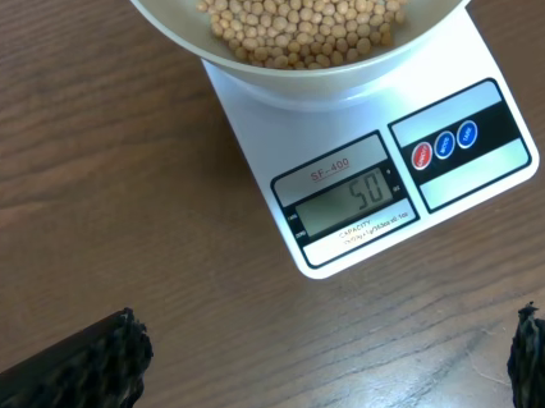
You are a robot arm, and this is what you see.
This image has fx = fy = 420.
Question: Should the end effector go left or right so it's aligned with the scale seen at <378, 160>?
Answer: right

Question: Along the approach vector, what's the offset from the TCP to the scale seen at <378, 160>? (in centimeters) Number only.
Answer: 14.7

